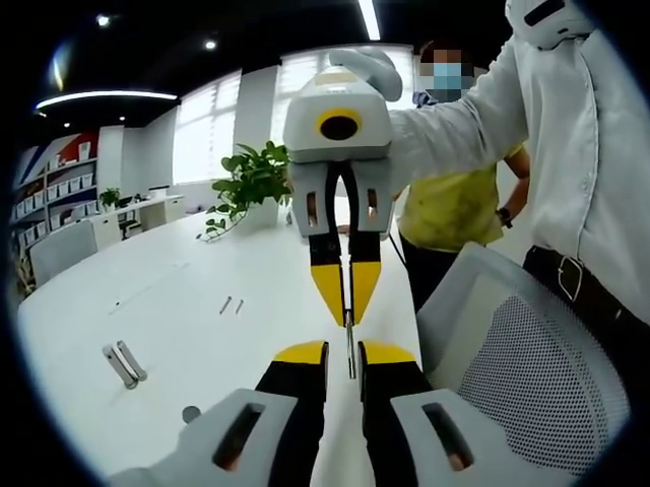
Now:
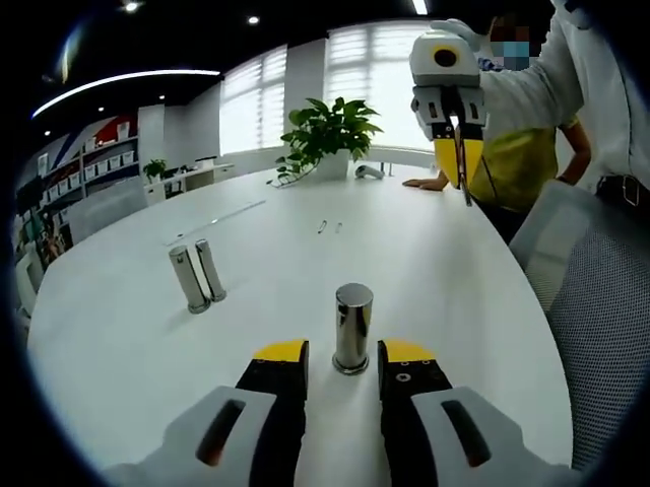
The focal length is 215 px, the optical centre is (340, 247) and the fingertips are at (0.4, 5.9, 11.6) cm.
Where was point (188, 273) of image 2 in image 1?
[116, 363]
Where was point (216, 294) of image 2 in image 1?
[140, 375]
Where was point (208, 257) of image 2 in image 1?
[128, 353]
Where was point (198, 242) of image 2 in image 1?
[119, 345]
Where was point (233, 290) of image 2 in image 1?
[151, 372]
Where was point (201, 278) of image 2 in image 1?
[127, 365]
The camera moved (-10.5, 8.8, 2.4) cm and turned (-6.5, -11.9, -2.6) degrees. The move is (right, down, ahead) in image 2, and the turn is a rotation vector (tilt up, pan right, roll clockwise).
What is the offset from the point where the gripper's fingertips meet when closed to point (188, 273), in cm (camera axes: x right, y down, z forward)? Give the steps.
Match in image 1: (116, 363)
Lens distortion: too large to triangulate
Depth by eye ≈ 15.7 cm
Right of the camera ≈ -13.7 cm
Down from the camera ≈ 2.4 cm
Offset = (right, down, depth) - fingertips = (-13.7, 2.4, 15.7) - (0.4, 5.9, 11.6) = (-14.1, -3.5, 4.1) cm
If I closed now, would that point be between the fingertips? no
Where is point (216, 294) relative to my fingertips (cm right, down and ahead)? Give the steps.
Match in image 1: (140, 375)
Lens distortion: too large to triangulate
Depth by eye ≈ 18.7 cm
Right of the camera ≈ -12.4 cm
Down from the camera ≈ 4.8 cm
Offset = (right, down, depth) - fingertips = (-12.4, 4.8, 18.7) - (0.4, 5.9, 11.6) = (-12.8, -1.1, 7.1) cm
If I closed now, would that point be between the fingertips? no
